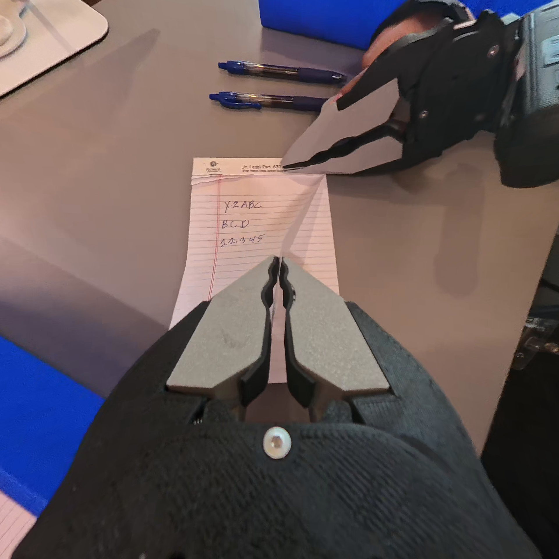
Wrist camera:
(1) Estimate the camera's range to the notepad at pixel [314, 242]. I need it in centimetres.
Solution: Maybe 21.0 centimetres.
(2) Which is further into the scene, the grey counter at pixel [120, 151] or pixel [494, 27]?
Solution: The grey counter at pixel [120, 151] is the more distant one.
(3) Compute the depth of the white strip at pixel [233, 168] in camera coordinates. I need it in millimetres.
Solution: Looks like 230 millimetres.
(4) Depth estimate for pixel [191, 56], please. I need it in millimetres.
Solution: I'd say 273 millimetres.
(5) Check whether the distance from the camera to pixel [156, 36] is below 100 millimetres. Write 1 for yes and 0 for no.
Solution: 0
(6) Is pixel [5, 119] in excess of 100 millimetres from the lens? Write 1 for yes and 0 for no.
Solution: 1
